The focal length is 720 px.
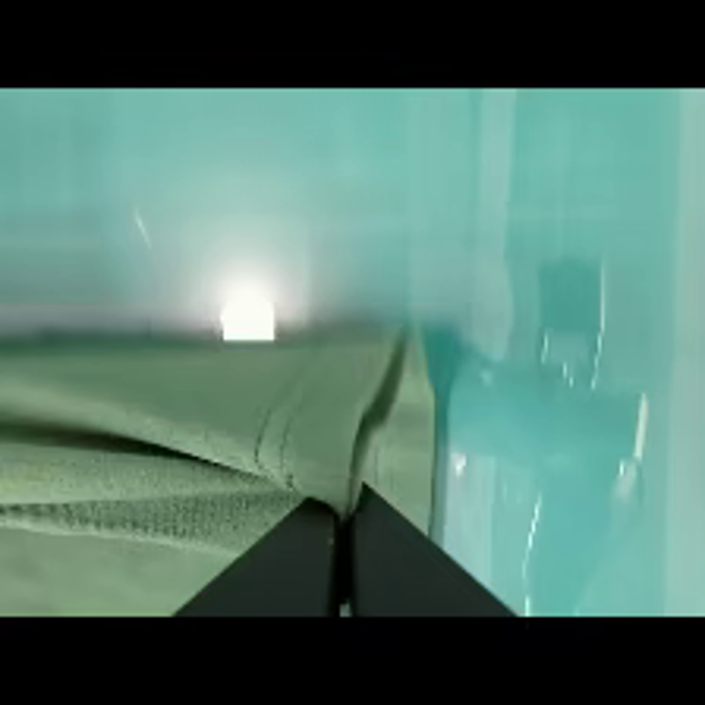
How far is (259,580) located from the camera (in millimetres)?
115

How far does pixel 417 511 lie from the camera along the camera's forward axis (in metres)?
0.29

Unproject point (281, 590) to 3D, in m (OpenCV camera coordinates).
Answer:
(-0.004, 0.031, 0.112)

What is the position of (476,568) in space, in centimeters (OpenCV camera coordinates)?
(6.9, 7.1, 29.1)

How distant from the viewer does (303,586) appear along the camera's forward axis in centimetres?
11.3

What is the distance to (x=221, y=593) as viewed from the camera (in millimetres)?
110

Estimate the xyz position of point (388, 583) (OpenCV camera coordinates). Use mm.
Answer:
(13, 31, 117)

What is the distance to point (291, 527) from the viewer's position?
13.8 centimetres

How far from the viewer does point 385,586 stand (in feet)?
0.38

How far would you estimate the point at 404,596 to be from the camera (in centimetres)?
11.1

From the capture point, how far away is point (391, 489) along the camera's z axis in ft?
0.93

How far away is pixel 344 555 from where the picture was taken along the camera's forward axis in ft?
0.44
